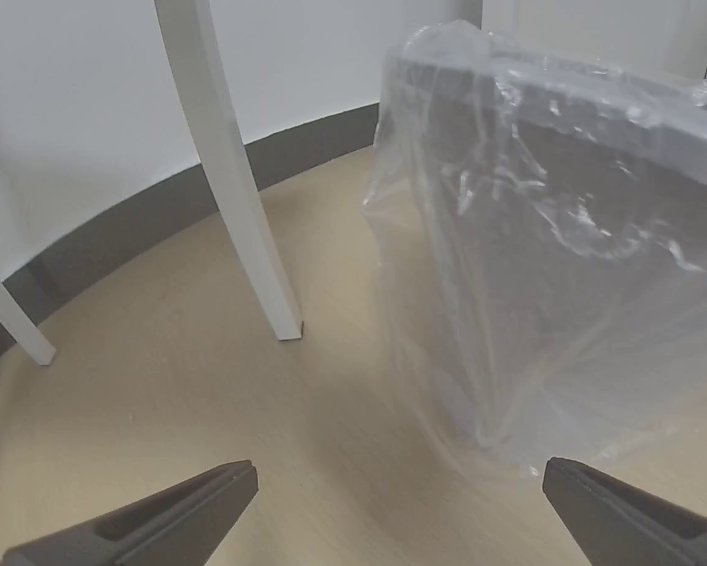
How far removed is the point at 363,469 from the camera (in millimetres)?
213

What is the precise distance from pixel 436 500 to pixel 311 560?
9.6cm

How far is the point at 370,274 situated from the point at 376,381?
14.3 cm

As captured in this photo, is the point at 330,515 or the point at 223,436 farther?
the point at 223,436

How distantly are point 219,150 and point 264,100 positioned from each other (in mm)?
407

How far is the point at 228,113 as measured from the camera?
191 millimetres

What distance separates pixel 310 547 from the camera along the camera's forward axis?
0.574 ft

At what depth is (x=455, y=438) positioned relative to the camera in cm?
22.0

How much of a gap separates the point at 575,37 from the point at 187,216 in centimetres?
70.9

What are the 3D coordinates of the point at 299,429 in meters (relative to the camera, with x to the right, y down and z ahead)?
(-0.047, 0.119, 0.245)

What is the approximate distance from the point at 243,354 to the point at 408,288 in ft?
0.617

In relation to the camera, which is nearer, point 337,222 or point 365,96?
point 337,222

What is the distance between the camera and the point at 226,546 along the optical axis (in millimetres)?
180

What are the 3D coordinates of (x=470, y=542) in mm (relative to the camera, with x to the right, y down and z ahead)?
(73, 171, 161)

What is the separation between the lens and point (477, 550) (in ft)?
0.511

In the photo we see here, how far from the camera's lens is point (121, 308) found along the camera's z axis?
15.46 inches

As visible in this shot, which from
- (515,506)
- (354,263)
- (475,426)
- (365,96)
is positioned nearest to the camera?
(515,506)

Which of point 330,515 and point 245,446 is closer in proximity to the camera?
point 330,515

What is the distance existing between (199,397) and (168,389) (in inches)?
1.61

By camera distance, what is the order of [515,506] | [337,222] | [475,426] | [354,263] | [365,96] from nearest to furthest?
1. [515,506]
2. [475,426]
3. [354,263]
4. [337,222]
5. [365,96]

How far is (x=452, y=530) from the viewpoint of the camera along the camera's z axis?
0.169m

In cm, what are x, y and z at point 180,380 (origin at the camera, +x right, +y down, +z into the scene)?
(-17.7, 9.4, 29.6)

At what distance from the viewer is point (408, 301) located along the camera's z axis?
336 mm
